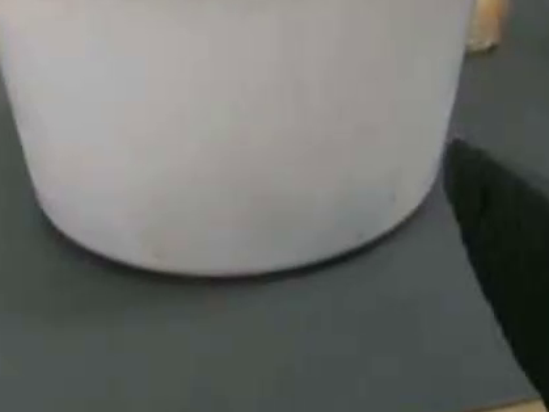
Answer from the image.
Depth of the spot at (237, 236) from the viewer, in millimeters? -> 229 mm
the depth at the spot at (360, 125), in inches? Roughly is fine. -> 9 in
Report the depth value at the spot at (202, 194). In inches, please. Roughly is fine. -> 9 in
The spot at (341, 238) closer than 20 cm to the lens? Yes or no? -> no
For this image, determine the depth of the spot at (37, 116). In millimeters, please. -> 224 mm
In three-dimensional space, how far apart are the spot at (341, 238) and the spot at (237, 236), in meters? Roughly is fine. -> 0.04 m
